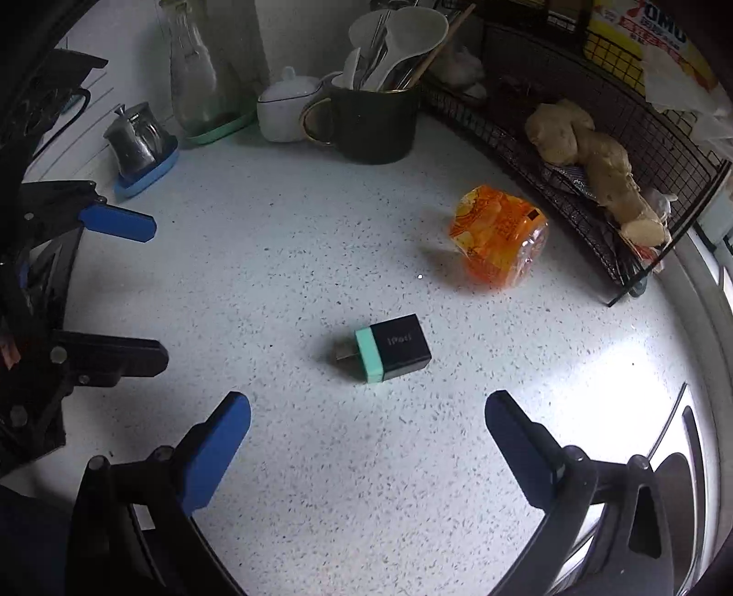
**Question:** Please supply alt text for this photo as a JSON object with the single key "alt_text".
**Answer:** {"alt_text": "A speckled kitchen counter holding a small plug adapter, an orange wrapper and assorted kitchenware, with robotic gripper fingers in the foreground."}

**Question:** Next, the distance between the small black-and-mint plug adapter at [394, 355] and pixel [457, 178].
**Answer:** 19.9 cm

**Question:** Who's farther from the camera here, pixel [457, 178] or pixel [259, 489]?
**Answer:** pixel [457, 178]

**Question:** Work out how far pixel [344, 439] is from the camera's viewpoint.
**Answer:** 14.6 cm

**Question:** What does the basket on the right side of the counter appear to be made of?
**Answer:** Dark metal wire

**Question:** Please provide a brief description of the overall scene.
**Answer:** The photo shows a pale, speckled countertop with a small two-tone plug adapter near the centre and a crumpled orange wrapper beyond it. Along the back are a glass vessel, a white lidded pot and a dark mug filled with utensils, while a wire basket stands to the right. Black gripper parts with blue pads extend into the view from the left and from below.

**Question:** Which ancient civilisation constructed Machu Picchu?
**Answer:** The Inca civilisation

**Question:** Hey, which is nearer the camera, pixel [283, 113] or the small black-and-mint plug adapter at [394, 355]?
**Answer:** the small black-and-mint plug adapter at [394, 355]

